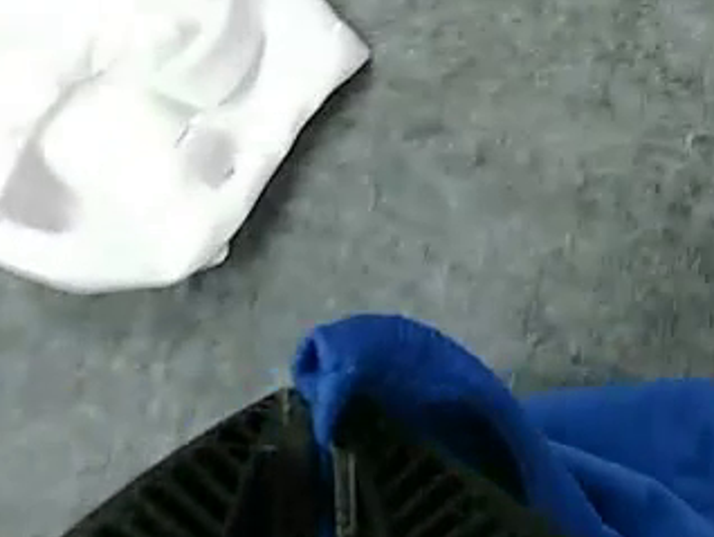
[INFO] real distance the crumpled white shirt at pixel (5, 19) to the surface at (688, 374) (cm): 19.8
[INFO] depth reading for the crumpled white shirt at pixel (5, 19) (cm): 26.1
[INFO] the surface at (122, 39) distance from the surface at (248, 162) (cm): 4.4
